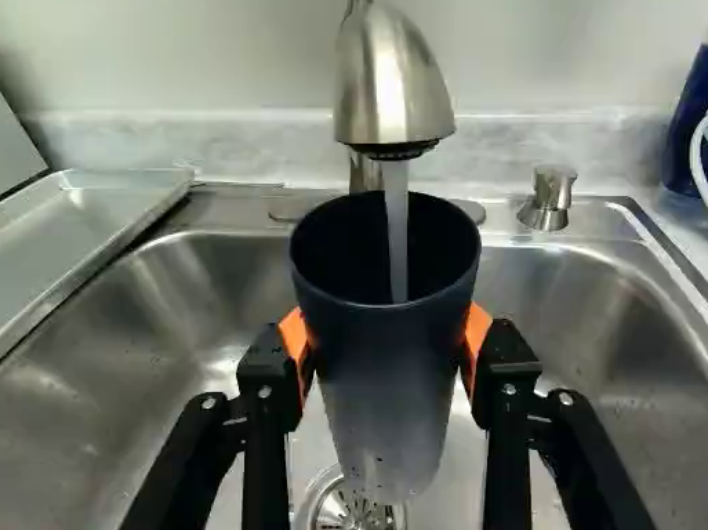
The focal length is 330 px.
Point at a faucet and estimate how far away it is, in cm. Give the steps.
Pixel: (544, 210)
Edge pixels: (540, 230), (553, 165)
Size in pixels = sqrt((553 - 540)^2 + (230 - 165)^2) = 66 px
Physical size: about 7.1 cm
Depth = focal length * physical size / size in pixels = 330 * 7.1 / 66 = 35.5 cm
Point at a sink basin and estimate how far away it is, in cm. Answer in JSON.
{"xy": [44, 447], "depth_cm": 27.3}
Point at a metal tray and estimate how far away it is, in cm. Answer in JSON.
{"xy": [7, 265], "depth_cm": 35.6}
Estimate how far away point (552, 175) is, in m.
0.34
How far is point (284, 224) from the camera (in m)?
0.40
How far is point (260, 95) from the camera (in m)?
0.44
